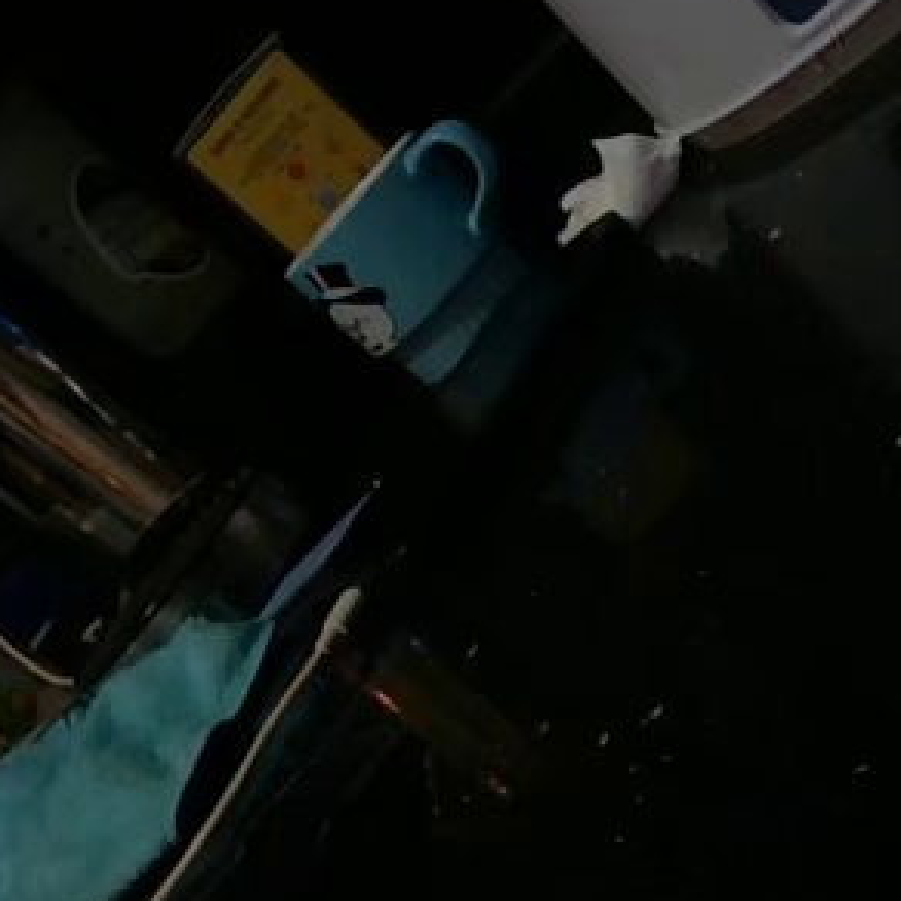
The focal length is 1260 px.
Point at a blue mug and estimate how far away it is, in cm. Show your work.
Pixel: (405, 239)
Opposite edges: (333, 317), (490, 147)
Apparent size = √((490 - 333)² + (317 - 147)²) = 231 px
Actual size ≈ 10.3 cm
Distance = focal length · actual size / apparent size = 1260 · 10.3 / 231 = 56.2 cm
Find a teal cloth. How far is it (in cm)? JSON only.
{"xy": [69, 819], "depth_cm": 45.3}
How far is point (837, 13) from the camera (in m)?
0.39
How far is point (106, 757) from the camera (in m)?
0.46
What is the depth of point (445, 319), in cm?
54.7
